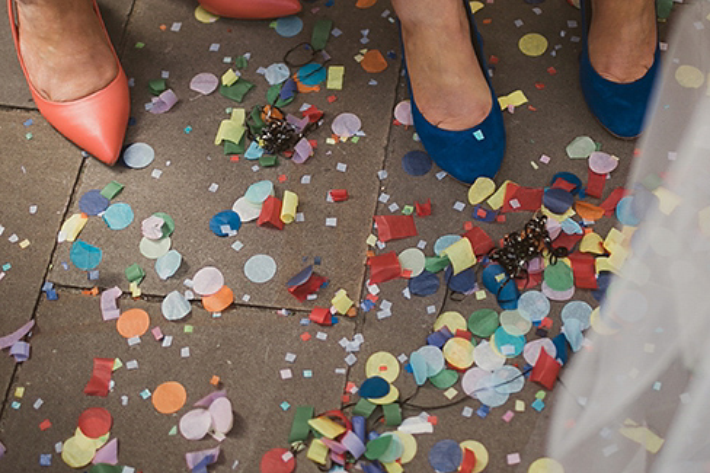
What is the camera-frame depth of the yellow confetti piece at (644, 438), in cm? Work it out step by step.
Edges: (624, 424), (661, 448)
Actual size across the line of sight ~ 4.8 cm
Size in pixels = sqrt((661 - 624)**2 + (448 - 424)**2) = 44 px
Focal length ~ 980 px
Depth = focal length * actual size / size in pixels = 980 * 4.8 / 44 = 106.9 cm
